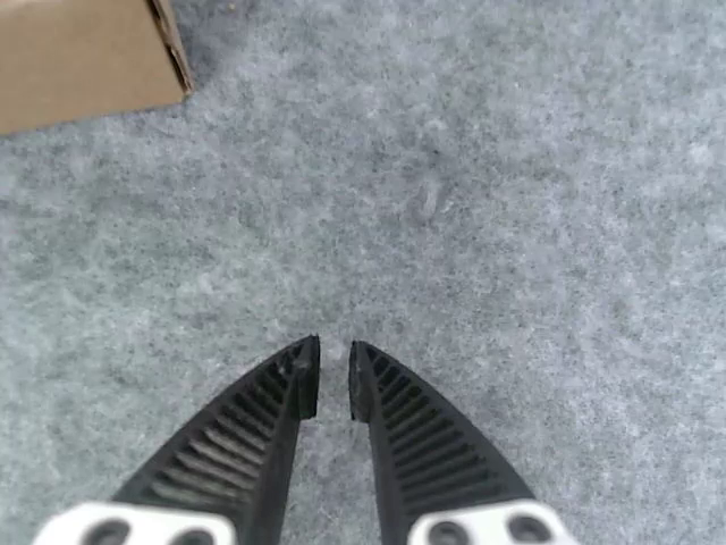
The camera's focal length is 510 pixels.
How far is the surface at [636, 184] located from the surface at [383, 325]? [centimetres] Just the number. 12.4
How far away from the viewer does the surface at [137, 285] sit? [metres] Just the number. 0.191
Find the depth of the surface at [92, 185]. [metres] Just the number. 0.191
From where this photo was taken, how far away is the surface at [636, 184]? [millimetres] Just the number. 219
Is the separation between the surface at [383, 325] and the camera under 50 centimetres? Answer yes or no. Yes.
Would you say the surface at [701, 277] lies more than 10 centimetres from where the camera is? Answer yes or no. Yes.
